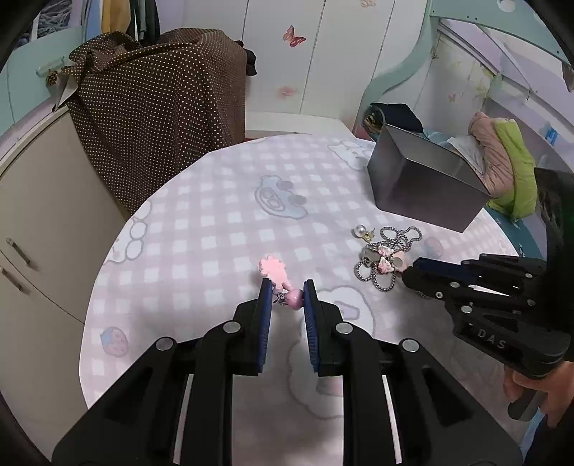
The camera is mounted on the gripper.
the point at (372, 192) depth from viewpoint:
24.5 cm
sensor-to-pink bead seen at (283, 286) distance:
12.9 cm
distance camera to the brown dotted cloth seen at (161, 100):
41.8 cm
greater camera distance (the point at (285, 195), the point at (131, 317)):
the point at (285, 195)
the round table seen at (215, 200) depth:
20.1 cm
depth to the point at (448, 281):
12.1 cm
direct distance the brown dotted cloth seen at (161, 100)–the round table seen at (215, 200):
44.6 cm
